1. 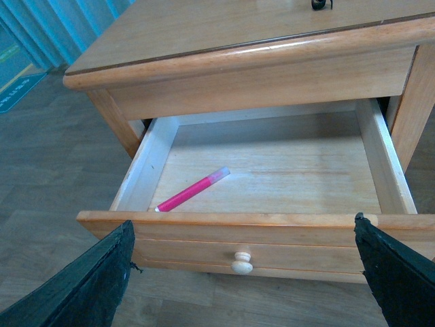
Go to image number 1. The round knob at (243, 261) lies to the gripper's right.
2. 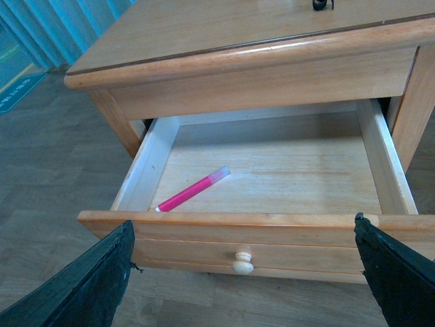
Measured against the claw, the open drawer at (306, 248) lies right.
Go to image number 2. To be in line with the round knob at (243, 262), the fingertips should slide 0.018 meters right.
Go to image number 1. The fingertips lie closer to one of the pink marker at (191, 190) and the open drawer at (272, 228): the open drawer.
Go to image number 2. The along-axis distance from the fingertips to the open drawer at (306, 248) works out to 0.117 meters.
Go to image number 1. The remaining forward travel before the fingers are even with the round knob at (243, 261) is 0.125 meters.
